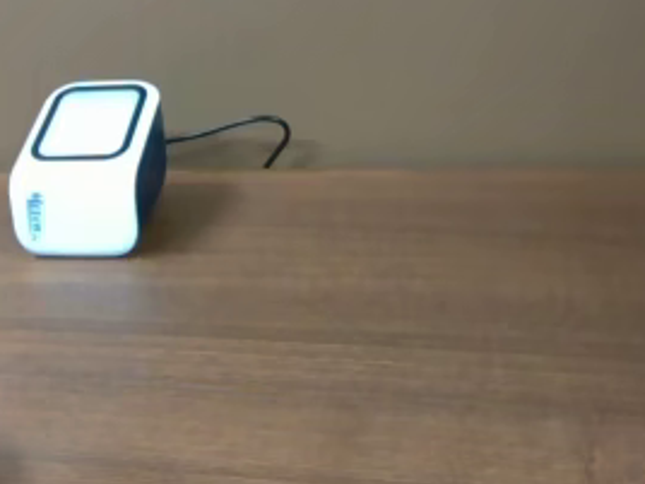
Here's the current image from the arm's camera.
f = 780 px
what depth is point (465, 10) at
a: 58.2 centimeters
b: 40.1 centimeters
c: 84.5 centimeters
a
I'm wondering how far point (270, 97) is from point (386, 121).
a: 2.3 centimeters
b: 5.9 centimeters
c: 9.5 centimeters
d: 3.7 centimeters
c
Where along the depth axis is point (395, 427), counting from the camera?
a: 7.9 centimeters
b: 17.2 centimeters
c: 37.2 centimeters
c
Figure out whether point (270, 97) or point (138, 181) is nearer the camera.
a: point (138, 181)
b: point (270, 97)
a
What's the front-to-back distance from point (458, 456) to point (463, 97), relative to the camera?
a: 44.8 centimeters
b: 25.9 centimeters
b
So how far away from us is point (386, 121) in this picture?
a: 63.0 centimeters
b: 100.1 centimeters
a
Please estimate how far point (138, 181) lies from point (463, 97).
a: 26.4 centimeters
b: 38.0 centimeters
a
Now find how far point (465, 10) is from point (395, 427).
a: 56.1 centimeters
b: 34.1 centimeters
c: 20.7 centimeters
b
